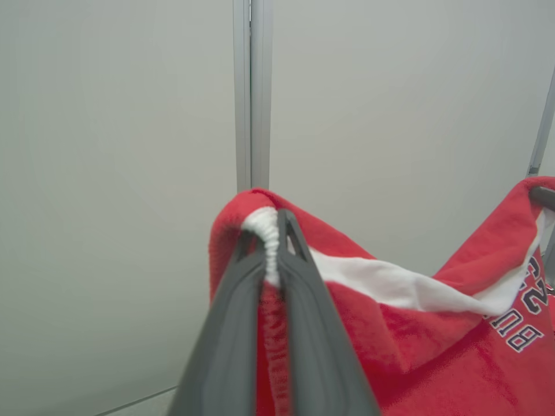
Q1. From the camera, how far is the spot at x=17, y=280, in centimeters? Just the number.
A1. 44.0

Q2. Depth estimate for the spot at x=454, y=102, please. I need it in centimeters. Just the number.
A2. 70.9

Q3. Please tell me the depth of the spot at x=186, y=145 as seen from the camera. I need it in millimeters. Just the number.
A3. 479

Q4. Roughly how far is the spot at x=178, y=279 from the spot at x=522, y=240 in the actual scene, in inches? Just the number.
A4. 20.7

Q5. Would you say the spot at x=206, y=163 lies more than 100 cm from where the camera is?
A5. no

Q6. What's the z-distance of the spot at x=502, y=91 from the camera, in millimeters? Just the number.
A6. 777

